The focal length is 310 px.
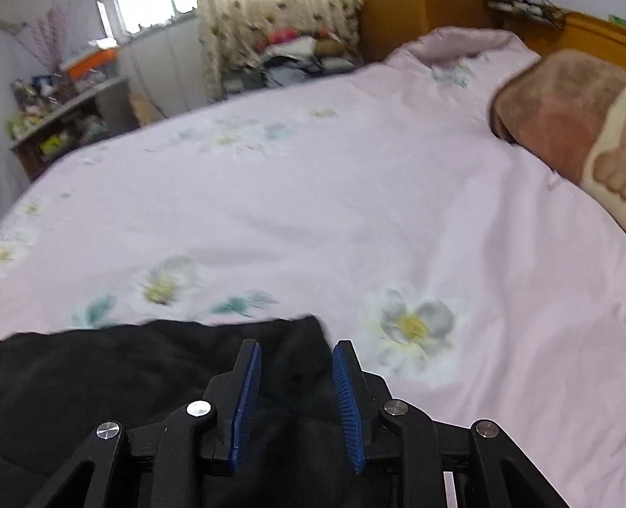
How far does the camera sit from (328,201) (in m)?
0.392

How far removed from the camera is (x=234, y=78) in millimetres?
1349

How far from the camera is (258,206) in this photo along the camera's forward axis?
40.6 centimetres

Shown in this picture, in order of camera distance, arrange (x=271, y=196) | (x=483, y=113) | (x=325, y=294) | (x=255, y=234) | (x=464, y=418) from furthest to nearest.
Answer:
(x=483, y=113), (x=271, y=196), (x=255, y=234), (x=325, y=294), (x=464, y=418)

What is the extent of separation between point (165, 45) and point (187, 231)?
5.343 ft

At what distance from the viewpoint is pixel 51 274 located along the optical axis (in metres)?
0.364

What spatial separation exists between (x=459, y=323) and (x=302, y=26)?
1.742m

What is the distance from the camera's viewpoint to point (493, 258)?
0.281 m

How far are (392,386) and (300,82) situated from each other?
1.398 meters

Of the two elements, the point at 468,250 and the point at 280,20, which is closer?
the point at 468,250

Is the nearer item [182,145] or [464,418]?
[464,418]

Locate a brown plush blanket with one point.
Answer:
[596, 138]

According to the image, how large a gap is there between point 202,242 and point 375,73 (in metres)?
0.877

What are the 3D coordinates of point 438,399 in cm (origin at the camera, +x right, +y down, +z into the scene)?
(9.4, 10.5, 19.4)

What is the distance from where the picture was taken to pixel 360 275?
29.4 centimetres

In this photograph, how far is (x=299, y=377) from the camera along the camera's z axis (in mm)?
169

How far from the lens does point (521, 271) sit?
0.264 metres

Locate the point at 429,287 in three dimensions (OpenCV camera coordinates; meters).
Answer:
(0.109, 0.030, 0.272)
